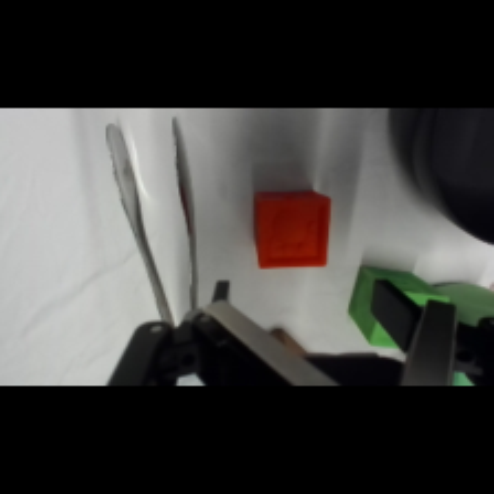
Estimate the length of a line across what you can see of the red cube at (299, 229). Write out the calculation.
Real size ≈ 5.8 cm
Edges: (254, 229), (327, 229)
Size in the image = 327 - 254 = 73 px
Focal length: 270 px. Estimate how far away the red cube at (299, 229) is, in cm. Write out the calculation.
Depth = focal length × real size / size in the image = 270 × 5.8 / 73 = 21.5 cm
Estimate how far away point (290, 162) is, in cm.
24.1
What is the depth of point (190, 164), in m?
0.240
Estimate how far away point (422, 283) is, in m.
0.253
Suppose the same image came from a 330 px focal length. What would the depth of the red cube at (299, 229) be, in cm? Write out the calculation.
Depth = focal length × real size / size in the image = 330 × 5.8 / 73 = 26.2 cm
